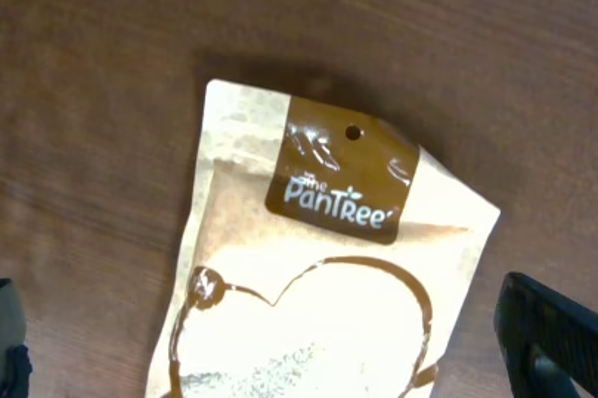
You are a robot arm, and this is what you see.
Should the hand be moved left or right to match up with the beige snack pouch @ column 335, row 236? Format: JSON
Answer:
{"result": "right"}
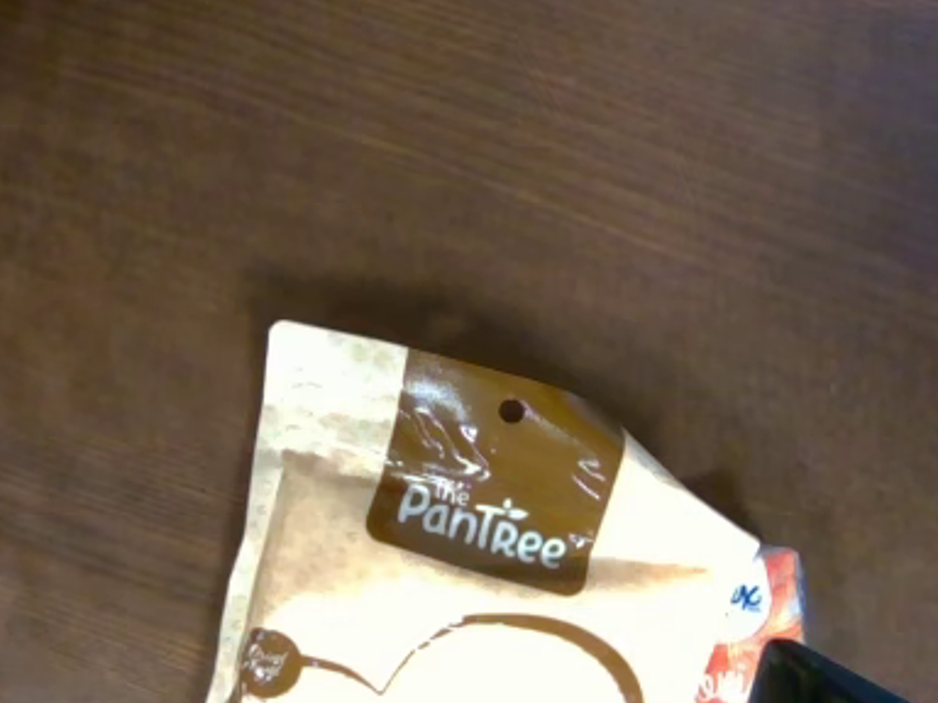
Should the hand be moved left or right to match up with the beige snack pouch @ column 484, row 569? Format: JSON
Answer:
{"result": "right"}
